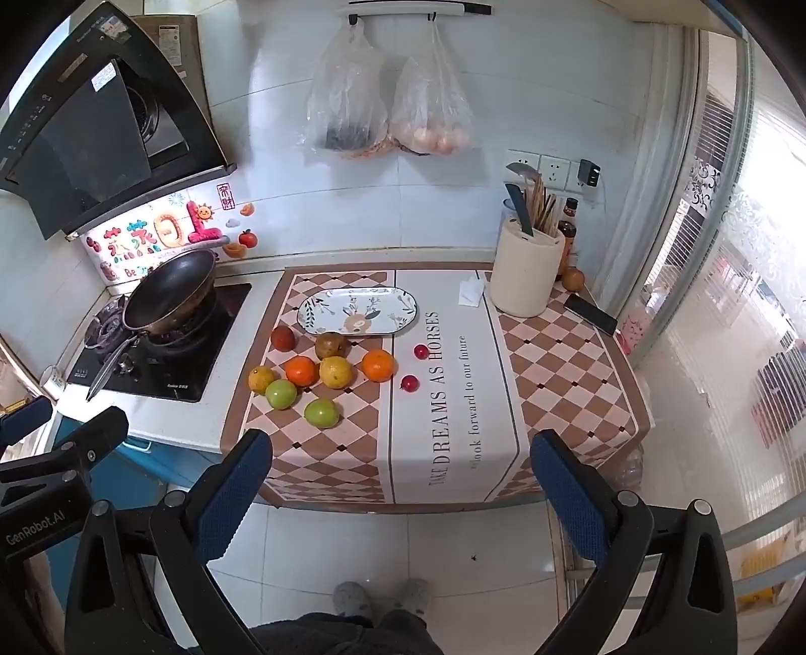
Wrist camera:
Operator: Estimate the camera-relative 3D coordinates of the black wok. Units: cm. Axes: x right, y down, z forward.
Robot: (-68.0, -11.7, 69.7)
